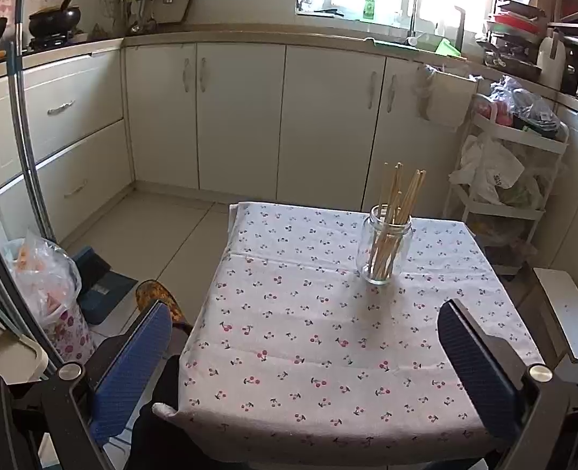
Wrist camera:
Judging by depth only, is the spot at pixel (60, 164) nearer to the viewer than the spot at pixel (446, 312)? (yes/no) No.
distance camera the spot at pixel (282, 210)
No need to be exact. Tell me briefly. 72cm, roughly.
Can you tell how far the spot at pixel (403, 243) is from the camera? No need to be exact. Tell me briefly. Somewhere near 50cm.
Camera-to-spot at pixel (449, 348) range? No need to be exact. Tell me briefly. That's 10cm.
